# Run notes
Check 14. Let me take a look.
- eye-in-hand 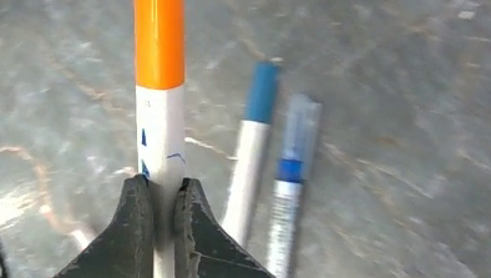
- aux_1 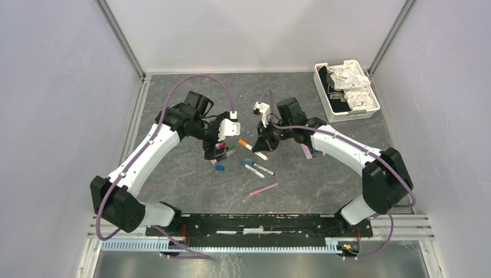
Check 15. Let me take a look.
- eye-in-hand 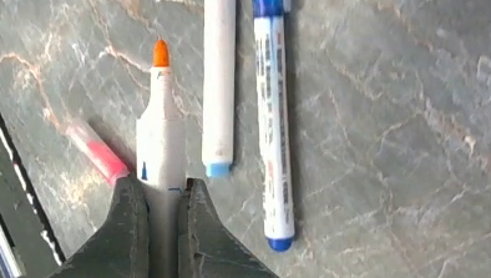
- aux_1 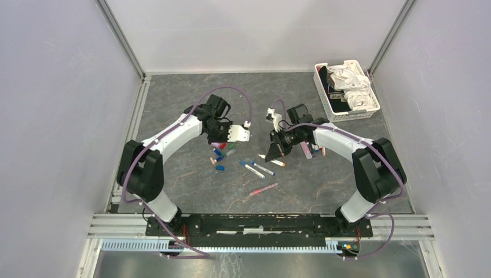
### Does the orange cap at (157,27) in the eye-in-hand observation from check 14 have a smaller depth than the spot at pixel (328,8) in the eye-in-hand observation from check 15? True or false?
true

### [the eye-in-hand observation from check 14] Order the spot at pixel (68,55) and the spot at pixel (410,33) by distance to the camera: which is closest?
the spot at pixel (410,33)

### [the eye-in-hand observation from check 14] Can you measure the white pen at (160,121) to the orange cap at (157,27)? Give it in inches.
0.9 inches

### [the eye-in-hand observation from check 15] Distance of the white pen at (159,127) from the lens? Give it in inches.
5.0 inches

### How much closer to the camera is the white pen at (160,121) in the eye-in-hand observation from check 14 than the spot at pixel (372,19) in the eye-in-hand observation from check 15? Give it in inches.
2.3 inches

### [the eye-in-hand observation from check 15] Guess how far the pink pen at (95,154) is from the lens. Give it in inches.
10.6 inches

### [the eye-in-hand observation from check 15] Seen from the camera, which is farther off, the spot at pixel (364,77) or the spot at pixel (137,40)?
the spot at pixel (137,40)

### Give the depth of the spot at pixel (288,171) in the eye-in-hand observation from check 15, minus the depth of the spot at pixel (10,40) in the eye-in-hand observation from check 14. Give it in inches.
-4.9 inches

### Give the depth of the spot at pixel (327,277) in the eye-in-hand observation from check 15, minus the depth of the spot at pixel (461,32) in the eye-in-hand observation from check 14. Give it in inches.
-1.5 inches

